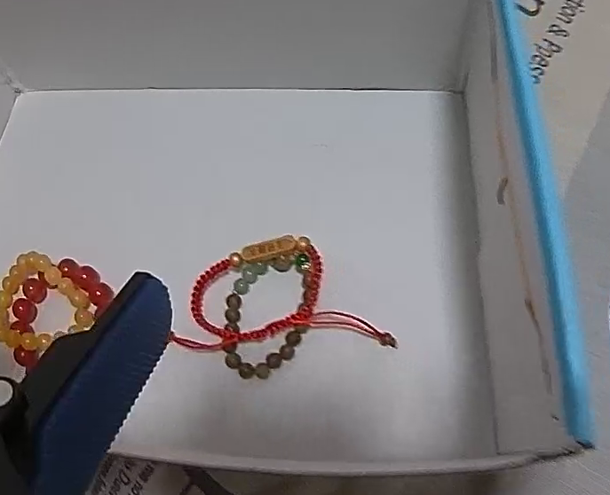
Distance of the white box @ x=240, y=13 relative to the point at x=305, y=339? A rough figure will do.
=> 18 cm.
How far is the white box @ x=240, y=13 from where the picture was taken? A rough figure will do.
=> 29 cm.
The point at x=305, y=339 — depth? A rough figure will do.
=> 28 cm.
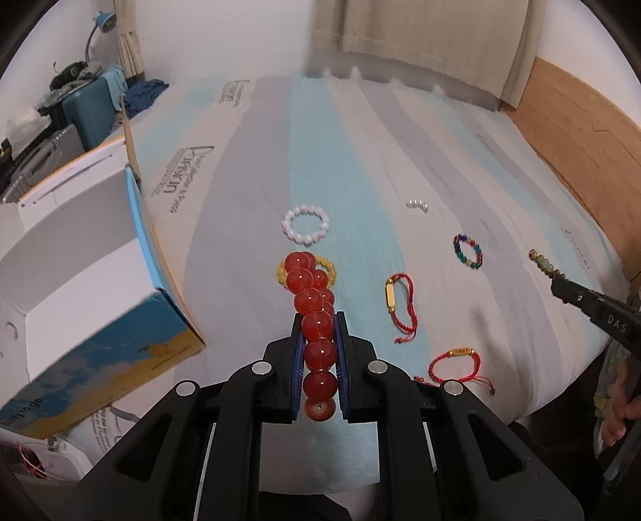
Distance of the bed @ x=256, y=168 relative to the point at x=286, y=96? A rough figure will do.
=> 52 cm.
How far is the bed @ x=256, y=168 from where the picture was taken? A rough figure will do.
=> 45 cm.
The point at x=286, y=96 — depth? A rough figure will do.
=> 75 cm.
